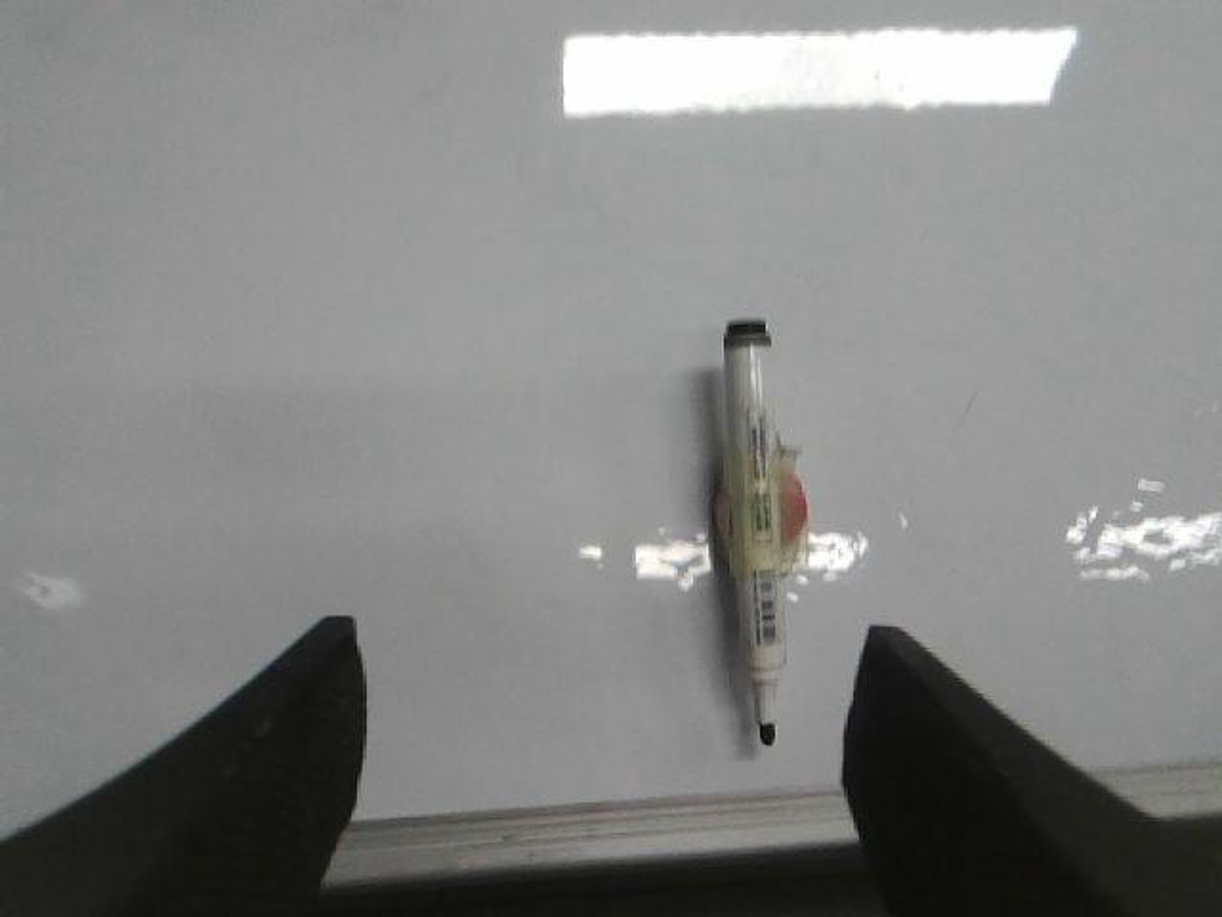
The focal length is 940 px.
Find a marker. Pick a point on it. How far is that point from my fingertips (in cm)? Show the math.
Where the fingertips would meet: pixel (609, 688), depth: about 11.6 cm
Marker: pixel (760, 549), depth: about 29.5 cm
Ahead = object depth - fingertip depth = 29.5 - 11.6 = 17.9 cm
Right of the fingertips: about 4.7 cm
Down from the fingertips: about 0.7 cm
Straight-line distance = sqrt(ahead^2 + right^2 + down^2) = sqrt(17.9^2 + 4.7^2 + 0.7^2) = 18.5 cm
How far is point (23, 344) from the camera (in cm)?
30.2
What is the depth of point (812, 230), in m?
0.33
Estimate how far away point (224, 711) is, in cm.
8.6
